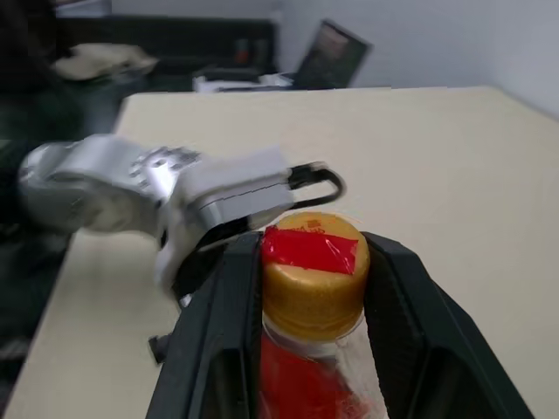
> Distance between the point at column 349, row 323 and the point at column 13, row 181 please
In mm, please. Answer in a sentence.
The Euclidean distance from the point at column 349, row 323 to the point at column 13, row 181 measures 248 millimeters.
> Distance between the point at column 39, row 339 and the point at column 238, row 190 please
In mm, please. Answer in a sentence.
The Euclidean distance from the point at column 39, row 339 to the point at column 238, row 190 measures 234 millimeters.
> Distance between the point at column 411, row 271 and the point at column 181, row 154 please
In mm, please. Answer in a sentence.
The Euclidean distance from the point at column 411, row 271 to the point at column 181, row 154 measures 198 millimeters.
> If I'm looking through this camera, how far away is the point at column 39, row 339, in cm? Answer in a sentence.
From the lens, the point at column 39, row 339 is about 26.0 centimeters away.
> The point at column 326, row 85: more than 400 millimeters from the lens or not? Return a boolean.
True
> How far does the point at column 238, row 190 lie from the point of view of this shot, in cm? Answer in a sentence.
The range from the camera to the point at column 238, row 190 is 13.5 centimeters.
